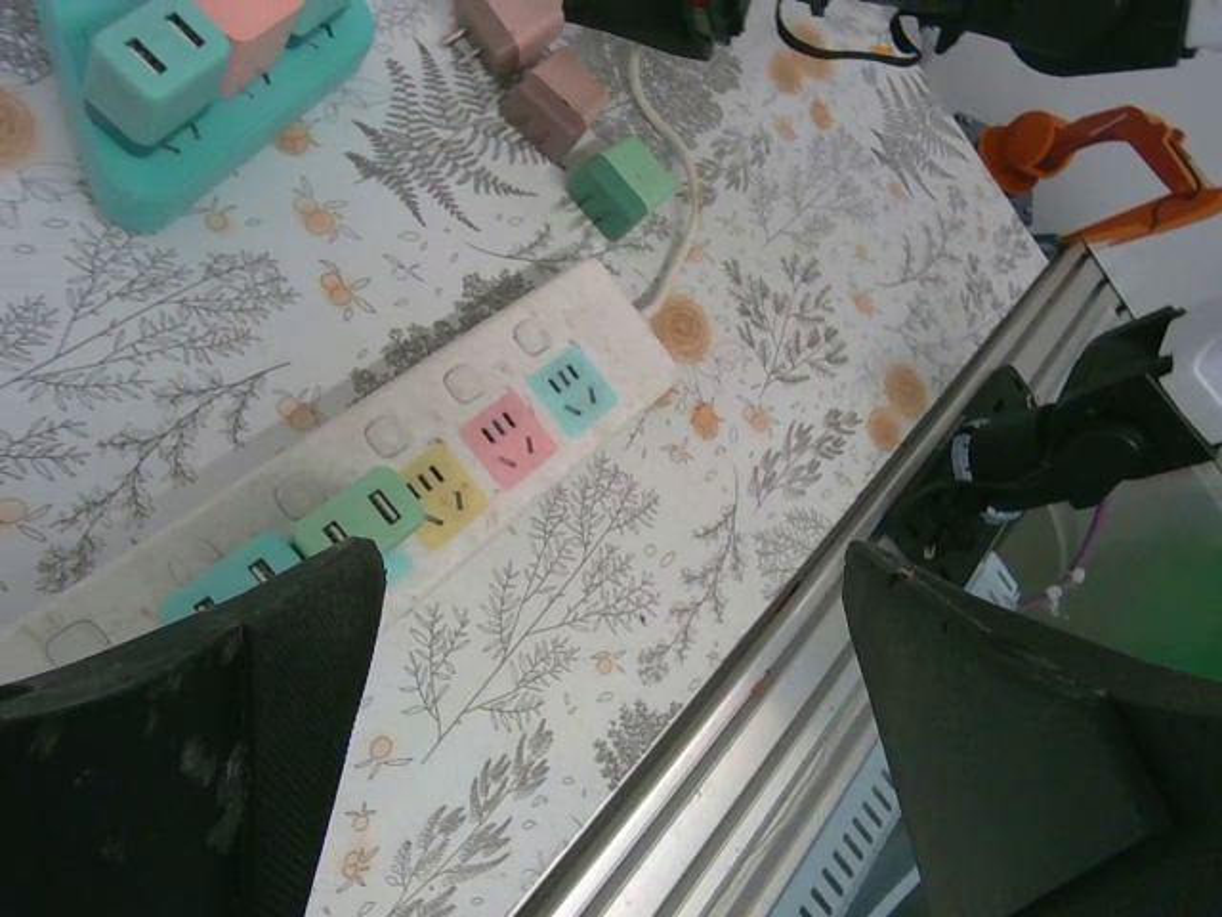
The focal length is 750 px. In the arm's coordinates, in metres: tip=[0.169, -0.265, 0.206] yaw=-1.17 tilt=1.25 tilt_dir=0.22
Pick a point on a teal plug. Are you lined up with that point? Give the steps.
Teal plug: at (621, 186)
Going straight down, the gripper lands at: (397, 642)
Error right in the image: about 0.089 m
Error up in the image: about 0.240 m
Image right, in the arm's axes = (cos(yaw), sin(yaw)) = (cos(-1.17), sin(-1.17)) = (0.390, -0.921)
Image up, in the arm's axes = (-sin(yaw), cos(yaw)) = (0.921, 0.390)
Move = error right * image right + error up * image up = 0.089 * (0.390, -0.921) + 0.240 * (0.921, 0.390) = (0.256, 0.012) m
Goal = tip + move = (0.169, -0.265) + (0.256, 0.012) = (0.425, -0.253) m
Distance to move = sqrt(0.256^2 + 0.012^2) = 0.256 m
Lined up (within 0.02 m)? 0.256 >= 0.02, so no
